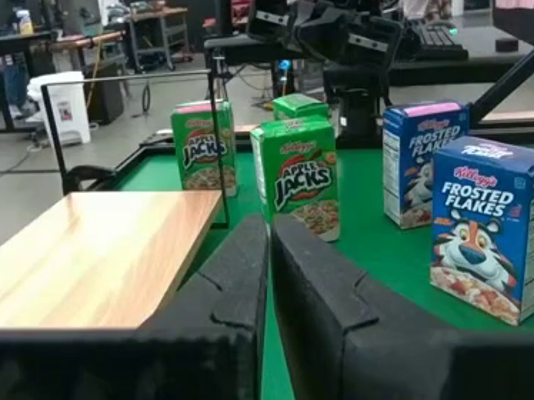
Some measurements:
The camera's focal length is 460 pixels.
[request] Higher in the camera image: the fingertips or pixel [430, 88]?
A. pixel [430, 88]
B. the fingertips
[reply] A. pixel [430, 88]
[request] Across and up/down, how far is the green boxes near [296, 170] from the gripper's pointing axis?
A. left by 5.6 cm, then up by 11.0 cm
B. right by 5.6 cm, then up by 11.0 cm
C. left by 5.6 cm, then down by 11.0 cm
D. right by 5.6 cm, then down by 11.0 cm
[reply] D. right by 5.6 cm, then down by 11.0 cm
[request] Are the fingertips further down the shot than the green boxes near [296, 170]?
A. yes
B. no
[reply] A. yes
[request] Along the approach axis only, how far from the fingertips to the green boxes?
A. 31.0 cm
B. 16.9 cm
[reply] A. 31.0 cm
